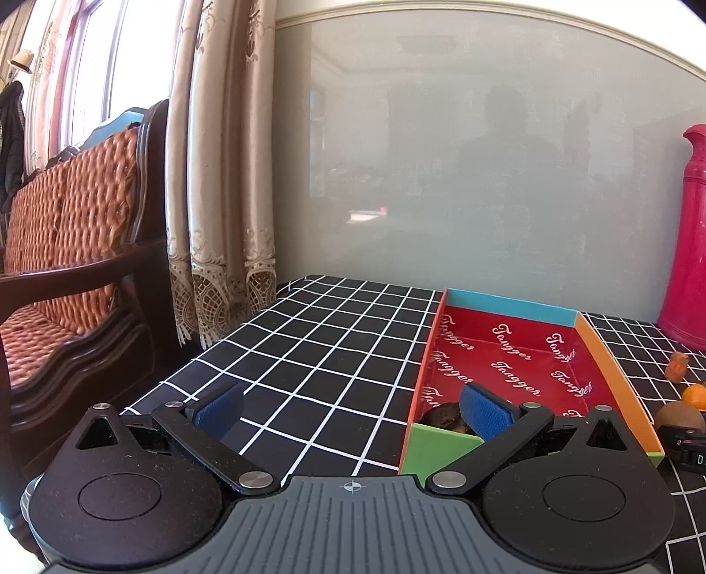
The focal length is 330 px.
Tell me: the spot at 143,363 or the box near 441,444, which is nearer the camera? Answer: the box near 441,444
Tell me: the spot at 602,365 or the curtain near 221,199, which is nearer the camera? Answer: the spot at 602,365
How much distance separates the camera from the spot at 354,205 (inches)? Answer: about 23.0 inches
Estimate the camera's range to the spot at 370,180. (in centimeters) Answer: about 55.7 centimeters
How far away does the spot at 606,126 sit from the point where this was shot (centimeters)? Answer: about 37.4 centimeters
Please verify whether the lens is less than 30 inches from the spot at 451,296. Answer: yes
